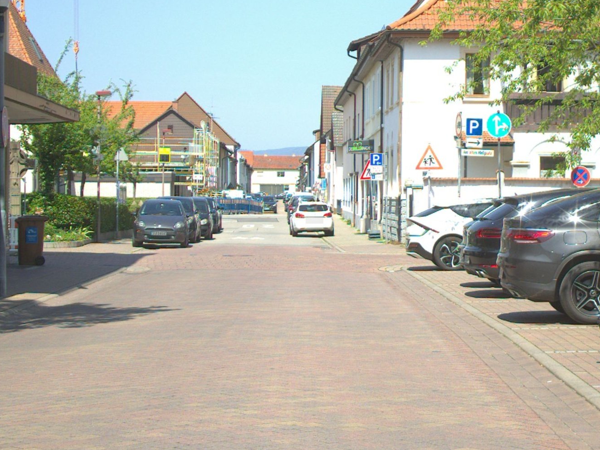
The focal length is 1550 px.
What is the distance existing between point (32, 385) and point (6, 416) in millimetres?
1728

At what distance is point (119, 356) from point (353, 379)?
111 inches

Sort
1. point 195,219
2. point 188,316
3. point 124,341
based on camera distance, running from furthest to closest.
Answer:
point 195,219 → point 188,316 → point 124,341

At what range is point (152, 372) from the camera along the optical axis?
43.8 feet

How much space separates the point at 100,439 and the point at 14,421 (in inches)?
45.4

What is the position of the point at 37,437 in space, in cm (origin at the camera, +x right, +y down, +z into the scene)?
(-164, 132, 979)

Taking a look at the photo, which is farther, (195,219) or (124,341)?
(195,219)

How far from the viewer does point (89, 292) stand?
25364 millimetres

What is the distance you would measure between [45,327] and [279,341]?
3.50 metres

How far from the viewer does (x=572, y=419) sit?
37.2ft

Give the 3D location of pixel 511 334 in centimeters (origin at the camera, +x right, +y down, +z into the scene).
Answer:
(235, 121, 1724)

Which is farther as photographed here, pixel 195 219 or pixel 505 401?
pixel 195 219

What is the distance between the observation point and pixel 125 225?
175 ft

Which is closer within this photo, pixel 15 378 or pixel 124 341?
pixel 15 378

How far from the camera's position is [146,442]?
9.58m

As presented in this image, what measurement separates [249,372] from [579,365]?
3.03m

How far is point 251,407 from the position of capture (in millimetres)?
11031

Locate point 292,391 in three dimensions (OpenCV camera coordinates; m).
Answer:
(-0.05, 1.28, 12.03)

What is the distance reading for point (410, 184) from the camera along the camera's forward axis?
51178 mm

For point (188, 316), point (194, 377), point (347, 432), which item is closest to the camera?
point (347, 432)

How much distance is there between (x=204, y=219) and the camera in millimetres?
53717

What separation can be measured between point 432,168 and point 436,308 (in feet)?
75.0

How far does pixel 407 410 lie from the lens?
36.8ft
